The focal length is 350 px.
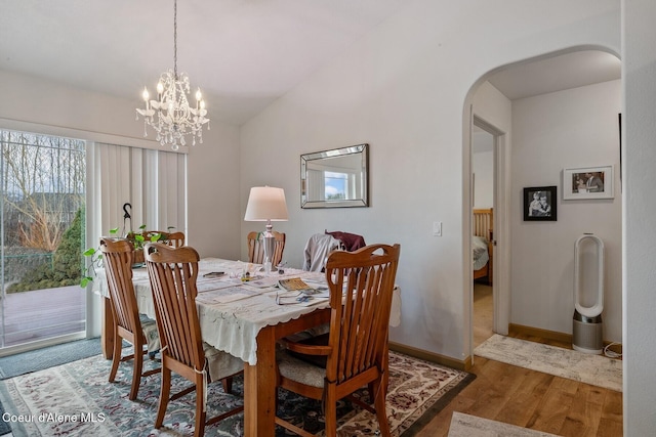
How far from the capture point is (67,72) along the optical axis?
10.0ft

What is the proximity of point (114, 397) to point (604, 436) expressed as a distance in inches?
117

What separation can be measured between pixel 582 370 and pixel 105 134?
15.4 feet

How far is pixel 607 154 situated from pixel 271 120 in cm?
346

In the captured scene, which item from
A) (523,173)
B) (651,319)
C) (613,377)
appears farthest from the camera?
(523,173)

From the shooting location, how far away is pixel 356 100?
133 inches

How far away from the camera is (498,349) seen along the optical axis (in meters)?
3.17

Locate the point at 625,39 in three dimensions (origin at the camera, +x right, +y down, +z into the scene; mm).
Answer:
(1093, -658, 1276)

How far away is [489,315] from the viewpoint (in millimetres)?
4219

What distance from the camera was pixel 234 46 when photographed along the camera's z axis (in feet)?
10.4

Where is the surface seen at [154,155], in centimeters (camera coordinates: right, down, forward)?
(-192, -70, 384)

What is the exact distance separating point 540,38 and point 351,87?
1.62m

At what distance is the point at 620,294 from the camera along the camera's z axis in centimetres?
308

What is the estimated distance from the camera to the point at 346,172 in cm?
344

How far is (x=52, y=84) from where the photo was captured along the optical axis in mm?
3127

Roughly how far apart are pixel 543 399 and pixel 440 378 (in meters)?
0.66

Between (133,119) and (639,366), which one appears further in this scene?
(133,119)

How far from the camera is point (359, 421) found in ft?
6.63

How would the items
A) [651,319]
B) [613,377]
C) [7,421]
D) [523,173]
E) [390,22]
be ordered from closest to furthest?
1. [651,319]
2. [7,421]
3. [613,377]
4. [390,22]
5. [523,173]

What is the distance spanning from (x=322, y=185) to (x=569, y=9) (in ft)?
7.82

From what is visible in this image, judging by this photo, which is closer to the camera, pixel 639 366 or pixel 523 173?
pixel 639 366

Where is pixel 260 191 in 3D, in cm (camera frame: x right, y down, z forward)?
(-51, -20, 263)

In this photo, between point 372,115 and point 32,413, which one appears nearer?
point 32,413
